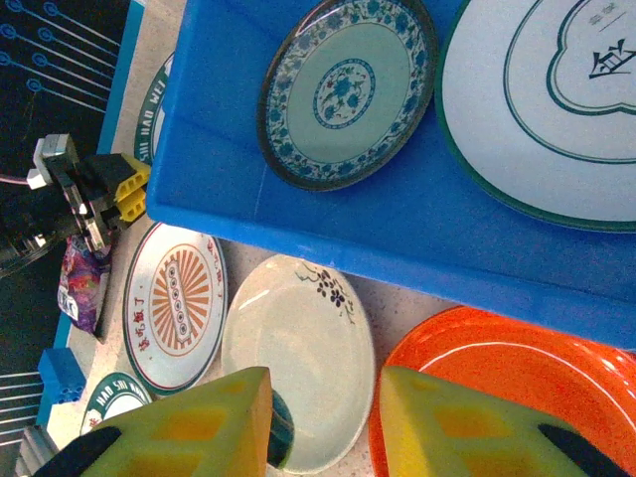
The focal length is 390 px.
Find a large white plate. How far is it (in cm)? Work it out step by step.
Position in the image: (296, 318)
Endpoints: (253, 271), (354, 443)
Size in pixels = sqrt((354 - 253)**2 + (443 - 271)**2) = 199 px
Physical size ~ 14.5 cm
Depth = focal length * physical size / size in pixels = 390 * 14.5 / 199 = 28.4 cm
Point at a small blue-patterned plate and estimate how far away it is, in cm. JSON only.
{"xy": [348, 88], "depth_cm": 28.4}
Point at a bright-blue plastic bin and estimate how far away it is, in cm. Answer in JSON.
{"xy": [418, 228], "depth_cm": 24.3}
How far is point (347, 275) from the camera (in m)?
0.279
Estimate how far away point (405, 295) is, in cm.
24.8
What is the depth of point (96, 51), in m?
0.591
